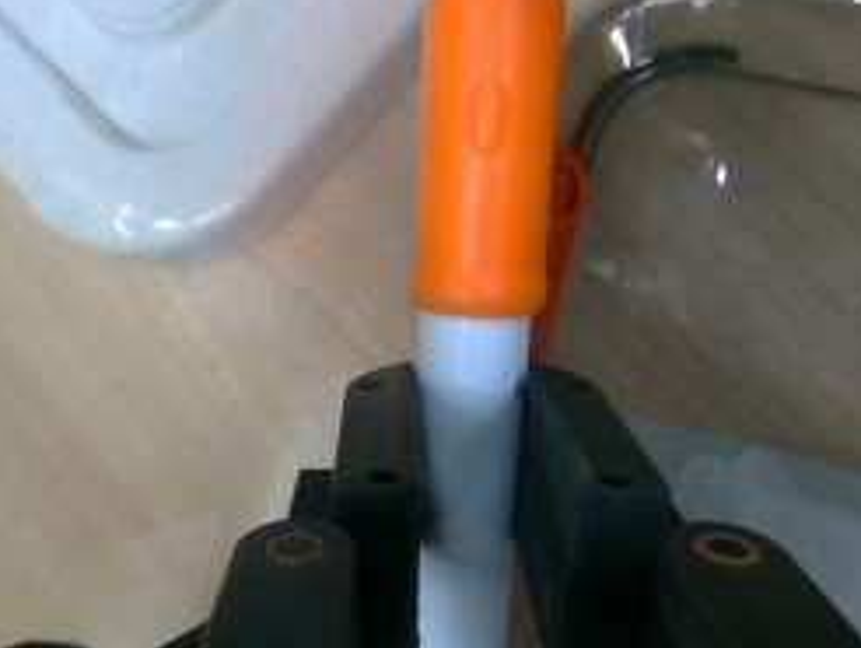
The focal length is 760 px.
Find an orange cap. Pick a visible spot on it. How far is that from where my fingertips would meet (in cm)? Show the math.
Where the fingertips would meet: pixel (450, 442), depth ≈ 11.2 cm
Orange cap: pixel (498, 19), depth ≈ 8.6 cm
Forward = object depth - fingertip depth = 8.6 - 11.2 = -2.6 cm
Right of the fingertips ≈ 0.3 cm
Down from the fingertips ≈ -4.9 cm
Straight-line distance = sqrt(forward^2 + right^2 + down^2) = sqrt((-2.6)^2 + 0.3^2 + (-4.9)^2) = 5.6 cm
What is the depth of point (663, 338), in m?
0.135
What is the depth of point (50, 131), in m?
0.158
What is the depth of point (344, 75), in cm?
14.2
